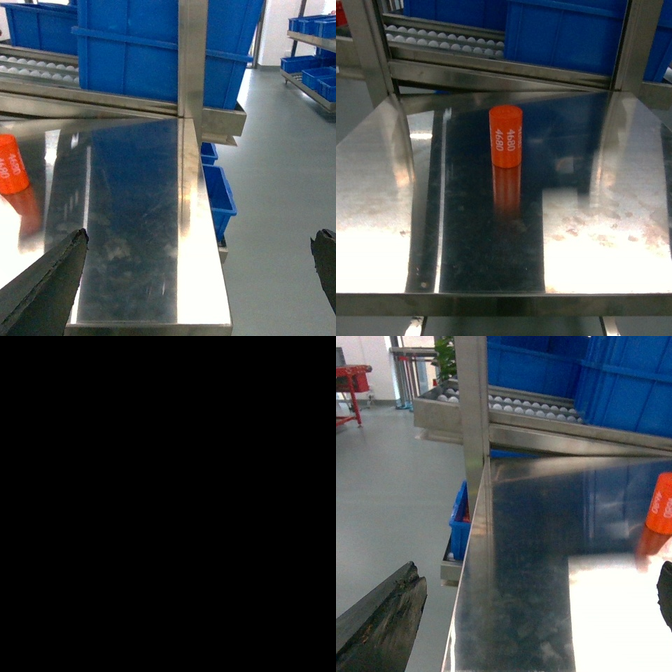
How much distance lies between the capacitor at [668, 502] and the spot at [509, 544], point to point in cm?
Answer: 23.7
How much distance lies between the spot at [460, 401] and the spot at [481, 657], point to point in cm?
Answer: 55.2
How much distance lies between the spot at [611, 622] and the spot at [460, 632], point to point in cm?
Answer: 15.6
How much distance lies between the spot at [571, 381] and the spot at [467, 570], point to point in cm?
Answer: 106.6
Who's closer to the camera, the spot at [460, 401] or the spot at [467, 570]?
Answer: spot at [467, 570]
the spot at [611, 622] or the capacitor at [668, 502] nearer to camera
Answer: spot at [611, 622]
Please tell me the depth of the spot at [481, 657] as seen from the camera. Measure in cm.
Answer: 25.2
